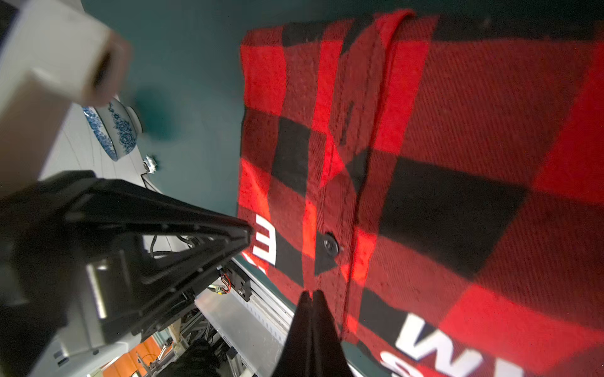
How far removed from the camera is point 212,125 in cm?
24.7

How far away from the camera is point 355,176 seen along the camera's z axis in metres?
0.10

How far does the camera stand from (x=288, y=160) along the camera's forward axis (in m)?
0.14

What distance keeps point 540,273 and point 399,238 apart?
0.05 m

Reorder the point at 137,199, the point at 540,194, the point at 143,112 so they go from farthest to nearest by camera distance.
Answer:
the point at 143,112, the point at 137,199, the point at 540,194

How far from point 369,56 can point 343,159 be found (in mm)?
42

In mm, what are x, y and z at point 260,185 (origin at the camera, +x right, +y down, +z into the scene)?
(-36, 2, 165)

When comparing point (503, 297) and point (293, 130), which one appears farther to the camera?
point (293, 130)

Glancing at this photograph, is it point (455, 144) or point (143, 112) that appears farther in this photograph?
point (143, 112)

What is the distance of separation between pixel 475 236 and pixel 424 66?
6.2 centimetres

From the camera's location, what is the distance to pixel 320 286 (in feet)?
0.50

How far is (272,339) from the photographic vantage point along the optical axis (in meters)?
0.41

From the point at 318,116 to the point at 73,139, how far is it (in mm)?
576

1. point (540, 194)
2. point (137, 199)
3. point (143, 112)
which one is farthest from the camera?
point (143, 112)

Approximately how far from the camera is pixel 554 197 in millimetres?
65

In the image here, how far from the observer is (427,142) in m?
0.08

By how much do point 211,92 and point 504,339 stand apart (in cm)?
27.2

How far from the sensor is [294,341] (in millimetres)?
64

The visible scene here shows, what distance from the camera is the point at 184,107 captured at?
274mm

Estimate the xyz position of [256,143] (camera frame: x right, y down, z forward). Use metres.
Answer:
(-0.036, -0.027, 0.155)

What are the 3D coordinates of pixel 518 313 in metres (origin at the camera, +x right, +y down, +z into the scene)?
(0.082, 0.047, 0.081)

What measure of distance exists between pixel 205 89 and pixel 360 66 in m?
0.20

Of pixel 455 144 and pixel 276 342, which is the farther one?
pixel 276 342
